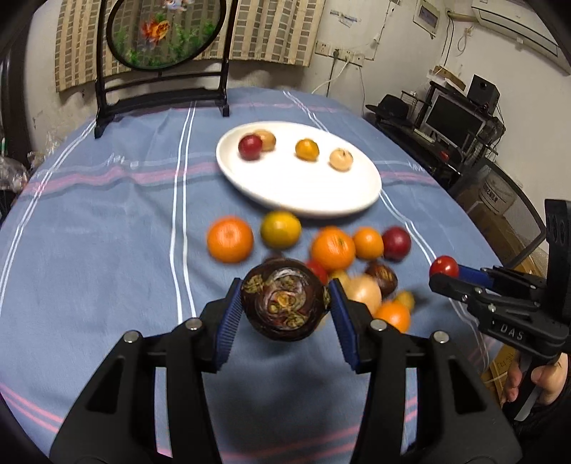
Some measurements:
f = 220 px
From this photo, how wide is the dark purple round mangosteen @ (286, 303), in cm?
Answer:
Something like 4.7 cm.
